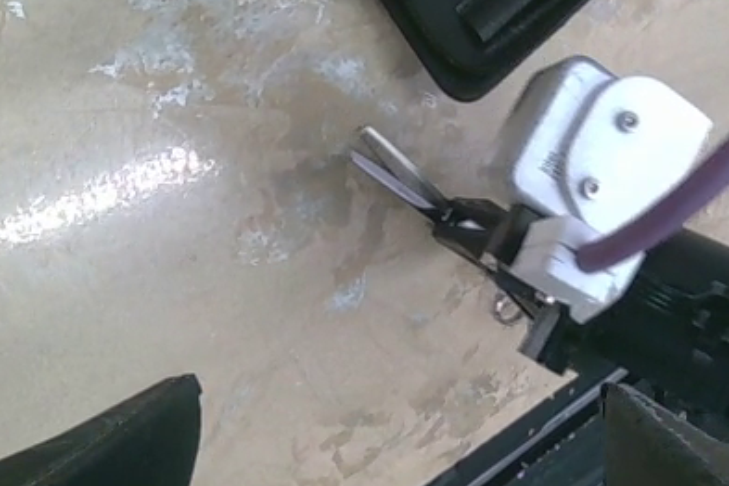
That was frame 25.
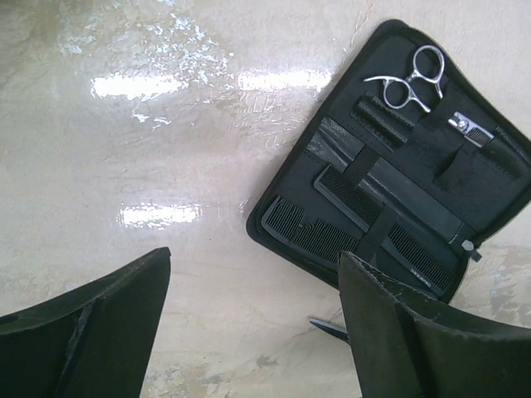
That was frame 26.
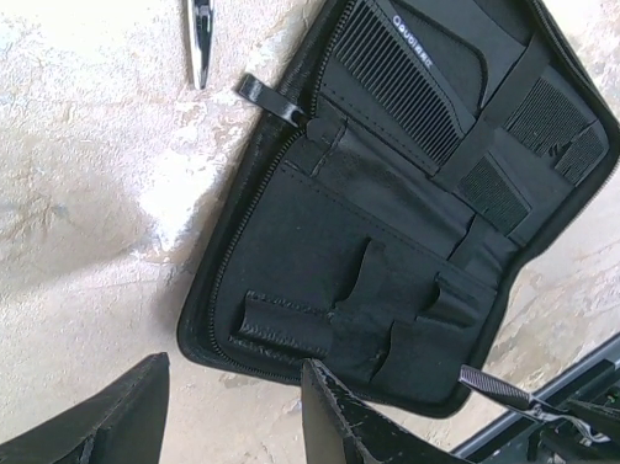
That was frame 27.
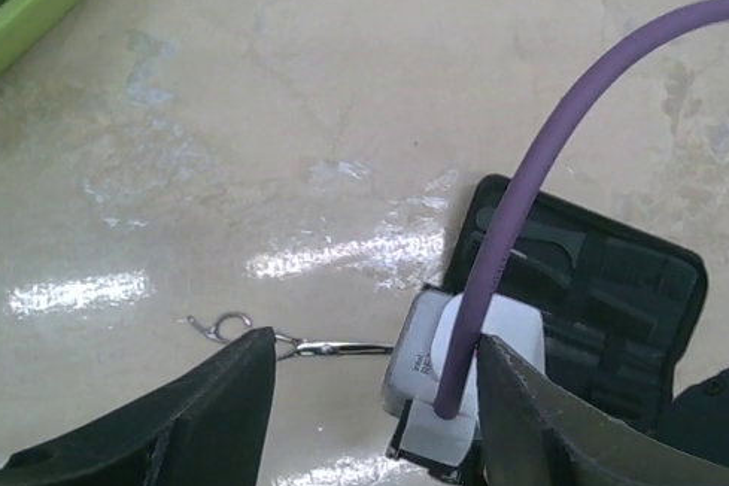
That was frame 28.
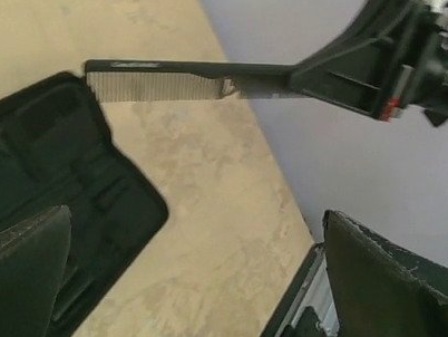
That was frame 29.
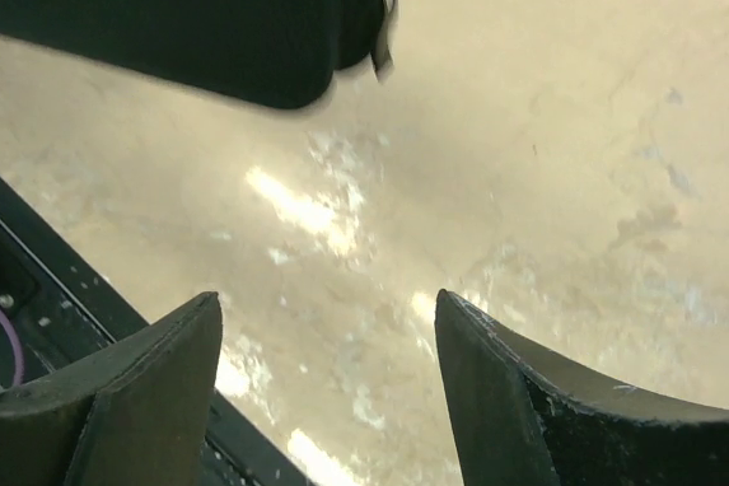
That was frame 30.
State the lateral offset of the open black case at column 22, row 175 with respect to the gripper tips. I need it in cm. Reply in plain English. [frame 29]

That's 17.8 centimeters to the left.

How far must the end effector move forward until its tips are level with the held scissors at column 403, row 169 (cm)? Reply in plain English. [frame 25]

About 17.3 centimeters.

